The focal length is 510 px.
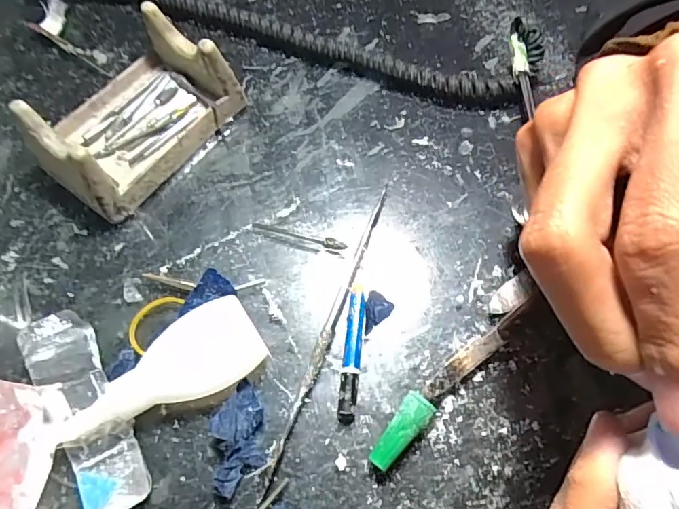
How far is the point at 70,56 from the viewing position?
0.305 metres

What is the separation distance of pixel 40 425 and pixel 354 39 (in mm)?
259

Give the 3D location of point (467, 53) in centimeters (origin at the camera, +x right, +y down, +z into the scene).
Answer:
(7.7, -12.1, 30.4)

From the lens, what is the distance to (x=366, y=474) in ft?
0.691

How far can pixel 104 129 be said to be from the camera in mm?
274

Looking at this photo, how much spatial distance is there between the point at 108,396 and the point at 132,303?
46 millimetres

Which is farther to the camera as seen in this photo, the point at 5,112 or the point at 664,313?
the point at 5,112

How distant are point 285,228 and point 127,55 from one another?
151 millimetres

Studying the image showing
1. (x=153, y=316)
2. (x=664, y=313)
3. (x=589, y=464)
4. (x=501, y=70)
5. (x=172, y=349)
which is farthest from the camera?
(x=501, y=70)

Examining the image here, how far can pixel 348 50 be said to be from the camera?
0.293 meters

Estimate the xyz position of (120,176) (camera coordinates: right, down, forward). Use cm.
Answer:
(-11.1, -4.0, 26.2)

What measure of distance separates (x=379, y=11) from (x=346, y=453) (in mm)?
257

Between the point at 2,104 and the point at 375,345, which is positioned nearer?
the point at 375,345

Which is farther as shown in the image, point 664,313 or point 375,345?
point 375,345

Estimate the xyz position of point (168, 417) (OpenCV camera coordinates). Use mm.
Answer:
(-73, 70, 221)

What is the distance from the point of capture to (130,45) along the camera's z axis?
30.9 cm

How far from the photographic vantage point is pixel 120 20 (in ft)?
1.060

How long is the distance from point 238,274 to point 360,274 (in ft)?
0.194

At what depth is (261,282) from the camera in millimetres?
244

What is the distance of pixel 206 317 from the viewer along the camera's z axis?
22.4 centimetres

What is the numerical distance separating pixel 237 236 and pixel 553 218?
6.83 inches

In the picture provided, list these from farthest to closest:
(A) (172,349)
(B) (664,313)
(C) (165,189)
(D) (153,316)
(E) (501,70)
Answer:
(E) (501,70) → (C) (165,189) → (D) (153,316) → (A) (172,349) → (B) (664,313)

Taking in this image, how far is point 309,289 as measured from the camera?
0.244m
